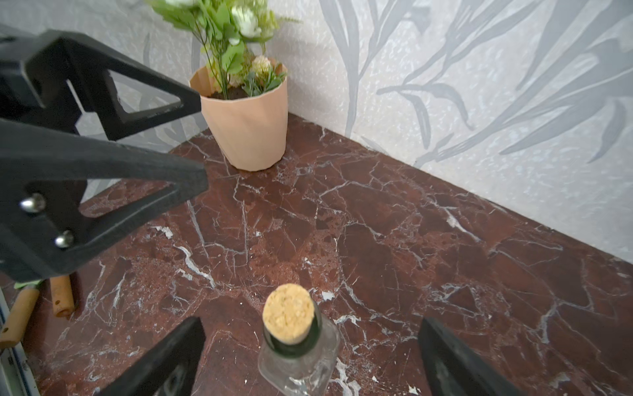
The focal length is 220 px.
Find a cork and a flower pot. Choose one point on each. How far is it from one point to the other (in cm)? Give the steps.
Cork: pixel (288, 308), depth ≈ 10.0 cm
Flower pot: pixel (247, 122), depth ≈ 43.2 cm
Offset in the image plane ≈ 21.5 cm
Depth offset = 43.2 − 10.0 = 33.2 cm
Distance = √(offset in the image plane² + depth offset²) = √(21.5² + 33.2²) = 39.6 cm
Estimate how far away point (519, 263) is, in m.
0.401
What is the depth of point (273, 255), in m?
0.420
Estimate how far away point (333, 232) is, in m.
0.447
